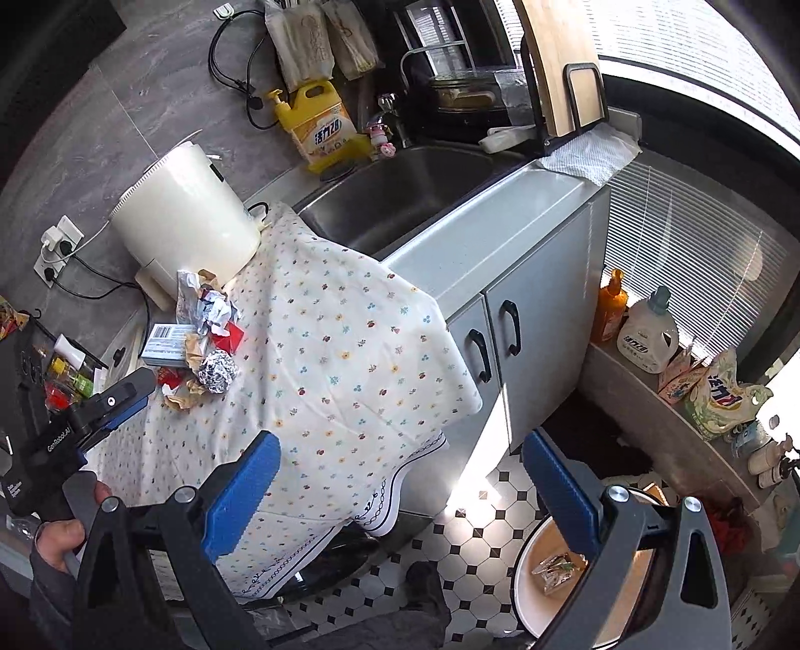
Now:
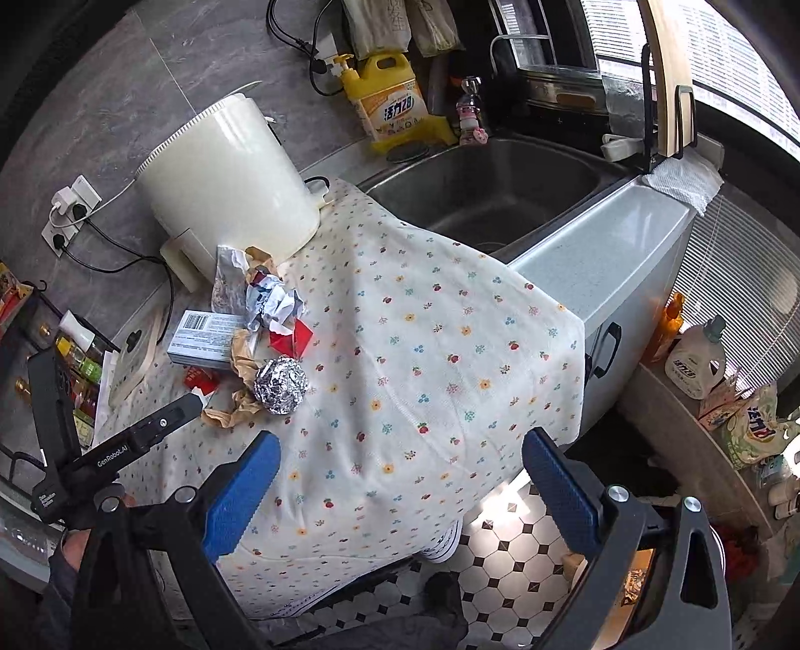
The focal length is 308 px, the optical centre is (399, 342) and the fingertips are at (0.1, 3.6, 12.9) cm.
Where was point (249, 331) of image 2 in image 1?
[199, 335]
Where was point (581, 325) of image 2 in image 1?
[433, 302]
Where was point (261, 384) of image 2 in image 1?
[202, 370]
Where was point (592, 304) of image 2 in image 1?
[448, 282]
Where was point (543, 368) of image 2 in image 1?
[396, 340]
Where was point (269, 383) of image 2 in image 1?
[206, 368]
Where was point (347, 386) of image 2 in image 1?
[259, 367]
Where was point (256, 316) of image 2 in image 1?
[203, 323]
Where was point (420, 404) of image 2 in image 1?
[301, 374]
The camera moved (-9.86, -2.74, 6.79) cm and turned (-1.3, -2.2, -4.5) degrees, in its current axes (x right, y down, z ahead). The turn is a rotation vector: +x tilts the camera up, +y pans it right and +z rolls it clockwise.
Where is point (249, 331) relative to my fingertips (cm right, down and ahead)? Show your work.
In image 1: (199, 335)
Lens distortion: too large to triangulate
Depth ≈ 29.8 cm
Right of the camera ≈ -15.8 cm
Down from the camera ≈ -1.2 cm
From the fingertips = (right, down, depth) − fingertips = (-15.8, -1.2, 29.8) − (0.1, 3.6, 12.9) = (-15.9, -4.8, 16.9) cm
If I closed now, would that point be between the fingertips? no
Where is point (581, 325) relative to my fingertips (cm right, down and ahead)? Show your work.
In image 1: (433, 302)
Lens distortion: too large to triangulate
Depth ≈ 21.2 cm
Right of the camera ≈ 14.3 cm
Down from the camera ≈ -1.3 cm
From the fingertips = (right, down, depth) − fingertips = (14.3, -1.3, 21.2) − (0.1, 3.6, 12.9) = (14.2, -4.9, 8.3) cm
If I closed now, would that point be between the fingertips? no
